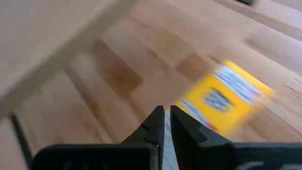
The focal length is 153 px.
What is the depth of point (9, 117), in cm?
26.1
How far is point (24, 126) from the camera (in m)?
0.246
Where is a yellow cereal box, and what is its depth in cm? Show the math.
Pixel: (226, 96)
Endpoints: (203, 76), (245, 120)
Apparent span = sqrt((245 - 203)^2 + (120 - 76)^2) = 61 px
Real span ≈ 7.2 cm
Distance from the camera = focal length * real span / apparent span = 153 * 7.2 / 61 = 18.1 cm
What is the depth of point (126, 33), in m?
0.274
